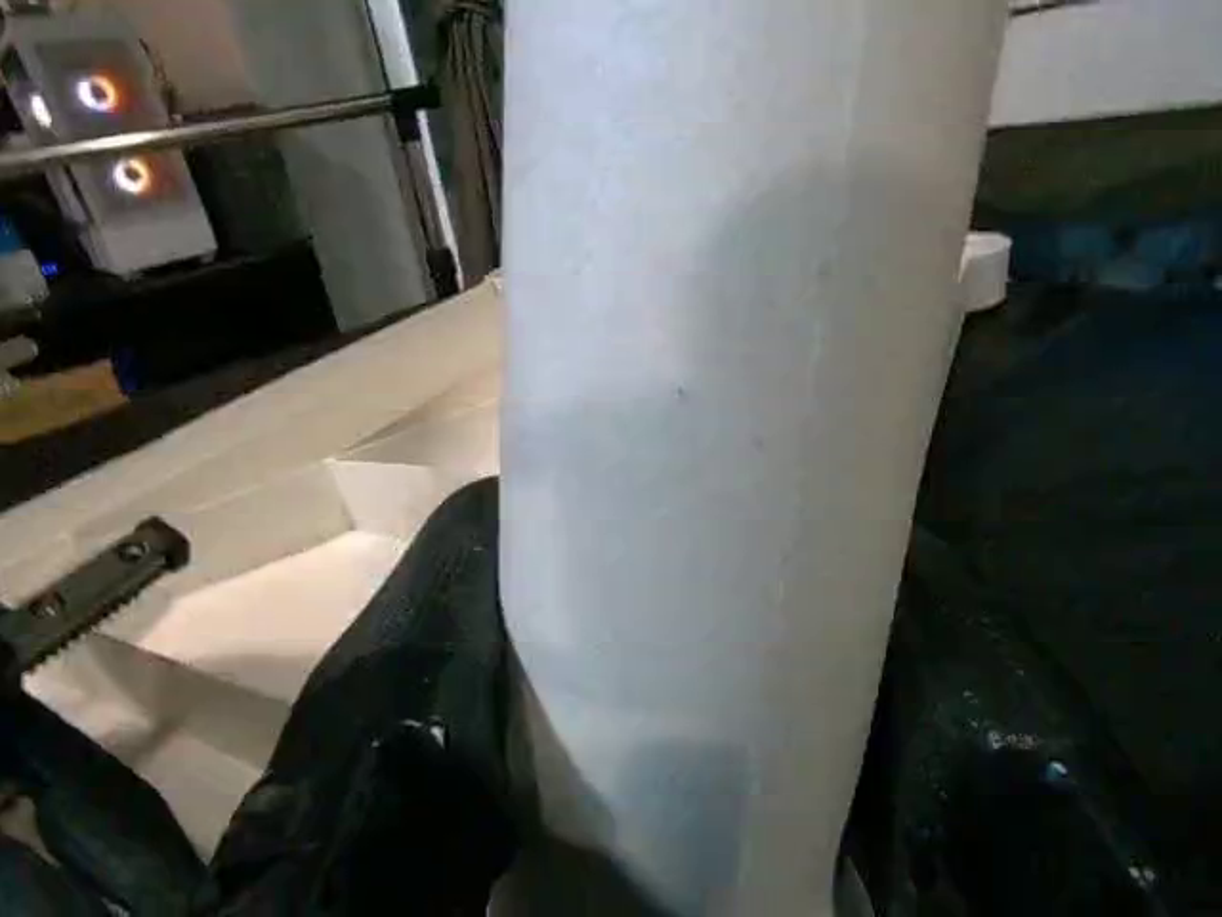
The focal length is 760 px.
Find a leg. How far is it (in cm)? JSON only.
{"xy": [726, 383], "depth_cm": 5.9}
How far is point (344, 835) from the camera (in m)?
0.056
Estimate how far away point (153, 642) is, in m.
0.327
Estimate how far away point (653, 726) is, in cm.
6.8
